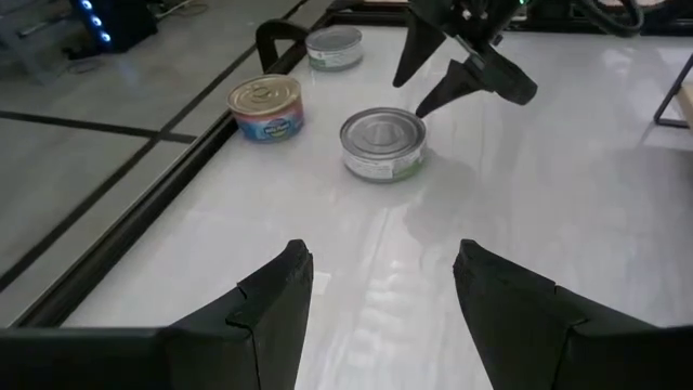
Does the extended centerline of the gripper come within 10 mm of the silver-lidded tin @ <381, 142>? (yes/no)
No.

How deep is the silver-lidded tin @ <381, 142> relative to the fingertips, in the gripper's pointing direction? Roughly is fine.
About 25 cm.

